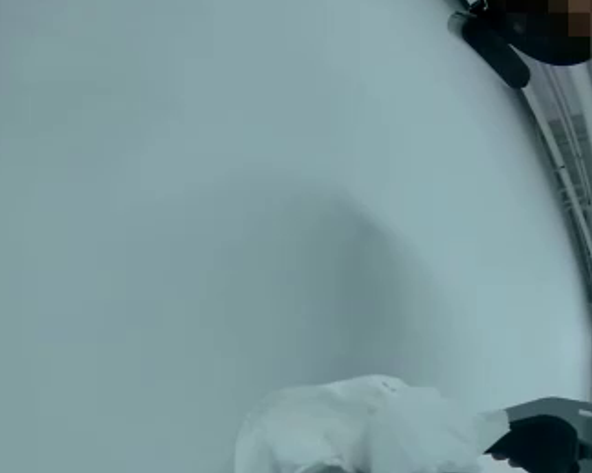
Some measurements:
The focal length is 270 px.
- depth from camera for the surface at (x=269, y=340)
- 24.8 cm
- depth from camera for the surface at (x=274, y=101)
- 31.7 cm
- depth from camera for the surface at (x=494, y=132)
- 73.8 cm
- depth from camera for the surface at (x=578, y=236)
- 152.1 cm
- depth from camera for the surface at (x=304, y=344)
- 26.4 cm
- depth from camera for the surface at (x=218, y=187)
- 26.4 cm
